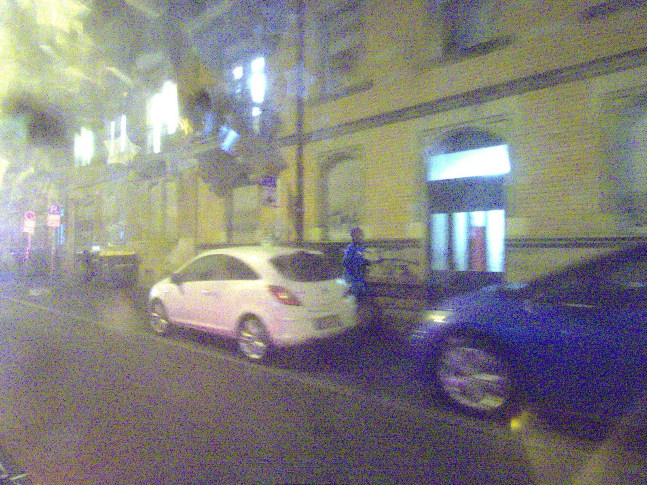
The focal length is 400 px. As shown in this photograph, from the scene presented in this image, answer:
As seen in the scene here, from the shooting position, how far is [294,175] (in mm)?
10065

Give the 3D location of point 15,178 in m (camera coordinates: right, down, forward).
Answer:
(-21.21, -4.29, 26.82)

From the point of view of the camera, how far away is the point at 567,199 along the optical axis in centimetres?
654

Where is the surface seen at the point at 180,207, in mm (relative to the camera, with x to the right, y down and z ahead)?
(-4807, -1137, 13341)

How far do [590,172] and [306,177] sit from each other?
19.0 feet

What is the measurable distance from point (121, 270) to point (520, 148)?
13.2 metres

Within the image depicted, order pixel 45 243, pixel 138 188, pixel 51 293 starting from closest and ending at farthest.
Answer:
1. pixel 51 293
2. pixel 138 188
3. pixel 45 243

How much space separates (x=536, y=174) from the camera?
269 inches

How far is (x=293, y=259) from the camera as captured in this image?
5173mm

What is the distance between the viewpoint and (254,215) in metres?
11.3

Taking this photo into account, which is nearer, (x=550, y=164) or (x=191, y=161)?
(x=550, y=164)

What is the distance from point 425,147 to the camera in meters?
8.10

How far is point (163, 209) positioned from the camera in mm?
14168

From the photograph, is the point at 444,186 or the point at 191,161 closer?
the point at 444,186

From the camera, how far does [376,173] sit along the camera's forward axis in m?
8.73

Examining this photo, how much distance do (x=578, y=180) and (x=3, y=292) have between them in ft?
57.6

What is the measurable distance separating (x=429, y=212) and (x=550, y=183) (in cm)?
216

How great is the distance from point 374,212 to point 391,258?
3.39 ft

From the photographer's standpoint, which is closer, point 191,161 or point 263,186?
point 263,186

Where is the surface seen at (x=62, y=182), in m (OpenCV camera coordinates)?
(-13.80, -3.10, 20.74)

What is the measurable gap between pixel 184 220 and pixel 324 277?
917 centimetres

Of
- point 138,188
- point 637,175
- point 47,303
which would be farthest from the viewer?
point 138,188

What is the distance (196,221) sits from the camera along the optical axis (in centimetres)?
1275
